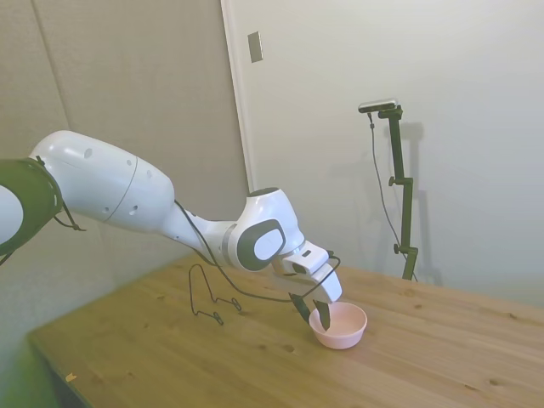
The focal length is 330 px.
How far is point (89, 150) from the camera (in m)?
0.43
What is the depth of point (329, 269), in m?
0.67
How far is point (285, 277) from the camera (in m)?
0.75
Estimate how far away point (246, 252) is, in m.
0.59
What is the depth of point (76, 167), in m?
0.42
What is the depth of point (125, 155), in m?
0.47
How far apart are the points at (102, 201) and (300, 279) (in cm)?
42.5
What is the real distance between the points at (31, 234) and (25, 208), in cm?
3.2
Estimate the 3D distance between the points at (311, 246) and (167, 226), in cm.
28.9
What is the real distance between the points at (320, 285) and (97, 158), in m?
0.45
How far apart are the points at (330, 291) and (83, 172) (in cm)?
47.1
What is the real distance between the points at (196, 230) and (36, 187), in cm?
32.0
